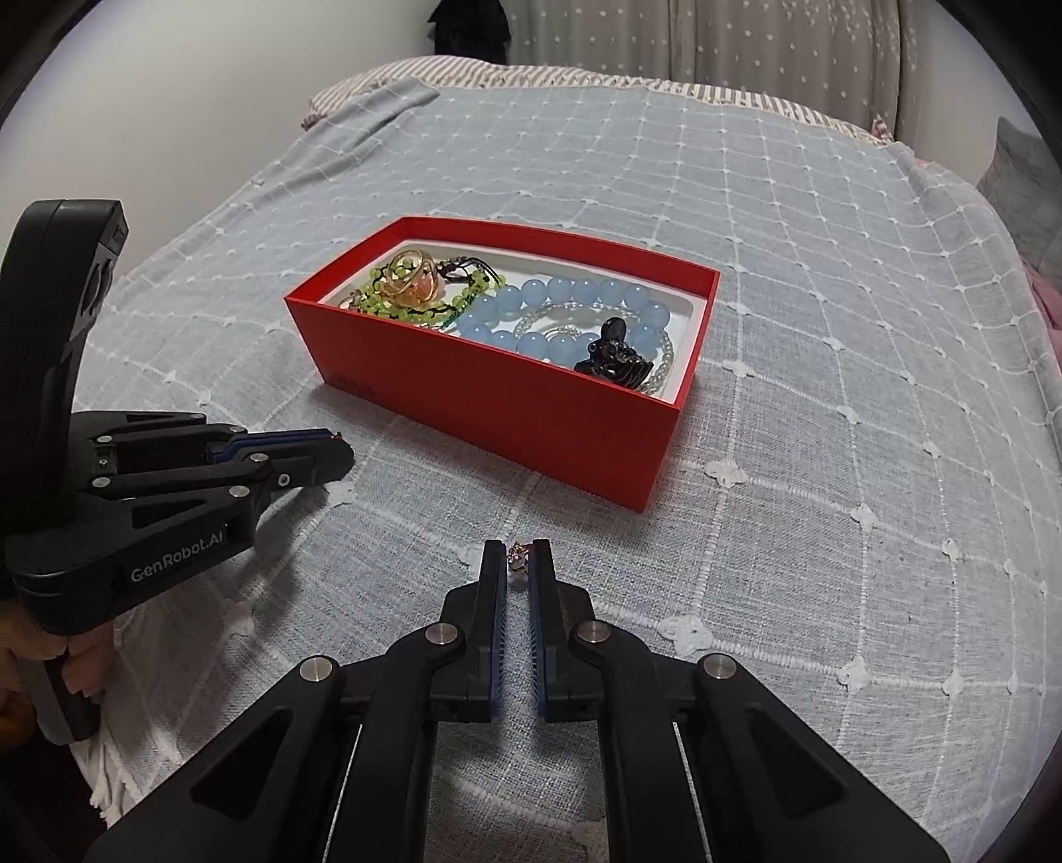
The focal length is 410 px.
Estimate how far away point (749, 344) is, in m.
0.205
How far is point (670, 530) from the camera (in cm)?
14.0
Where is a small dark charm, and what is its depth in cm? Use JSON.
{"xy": [614, 360], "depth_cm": 13.1}
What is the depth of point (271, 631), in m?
0.119
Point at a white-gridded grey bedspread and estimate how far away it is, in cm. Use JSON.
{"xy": [849, 522], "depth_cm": 13.1}
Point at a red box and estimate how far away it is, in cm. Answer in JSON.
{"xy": [595, 435], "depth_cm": 12.8}
